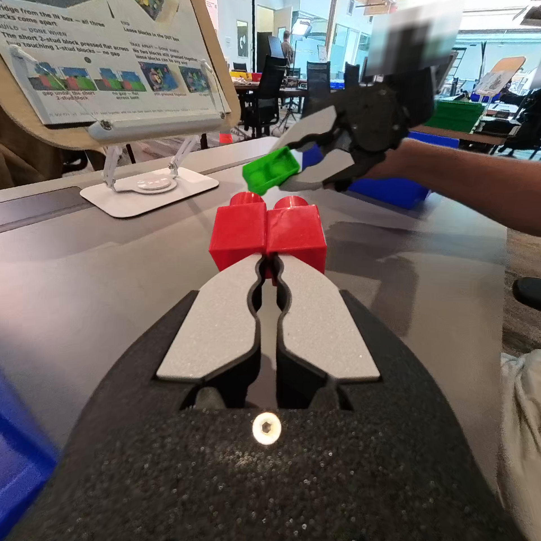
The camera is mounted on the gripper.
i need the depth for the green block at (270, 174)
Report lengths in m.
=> 0.272
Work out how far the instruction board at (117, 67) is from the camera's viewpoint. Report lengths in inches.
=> 11.8
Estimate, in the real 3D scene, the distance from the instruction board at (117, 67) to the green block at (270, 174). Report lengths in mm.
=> 254
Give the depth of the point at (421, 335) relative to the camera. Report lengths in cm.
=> 23.2
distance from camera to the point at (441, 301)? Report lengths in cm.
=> 26.9
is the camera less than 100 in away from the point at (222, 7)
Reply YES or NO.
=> NO
